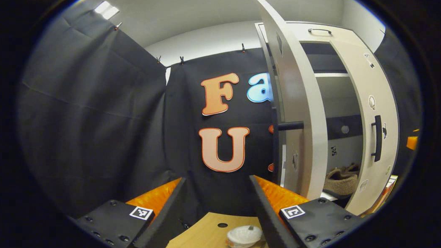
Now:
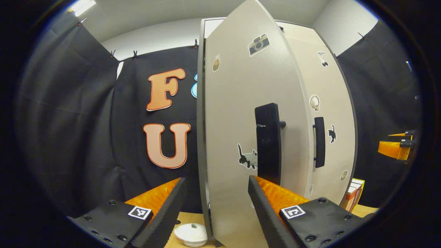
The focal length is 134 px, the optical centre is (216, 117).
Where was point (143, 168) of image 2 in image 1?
[194, 172]
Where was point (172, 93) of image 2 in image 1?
[227, 98]
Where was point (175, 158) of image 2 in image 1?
[232, 162]
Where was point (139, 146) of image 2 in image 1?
[193, 150]
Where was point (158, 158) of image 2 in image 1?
[213, 162]
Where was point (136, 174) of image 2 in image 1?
[187, 177]
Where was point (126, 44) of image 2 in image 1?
[172, 50]
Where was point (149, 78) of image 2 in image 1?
[202, 83]
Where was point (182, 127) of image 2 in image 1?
[240, 131]
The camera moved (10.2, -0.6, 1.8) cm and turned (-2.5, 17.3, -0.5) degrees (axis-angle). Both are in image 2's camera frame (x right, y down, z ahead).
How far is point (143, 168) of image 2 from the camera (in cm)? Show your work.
In image 1: (194, 172)
Lens distortion: too large to triangulate
Depth ≈ 72.8 cm
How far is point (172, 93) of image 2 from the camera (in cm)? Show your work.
In image 1: (227, 98)
Lens distortion: too large to triangulate
Depth ≈ 81.4 cm
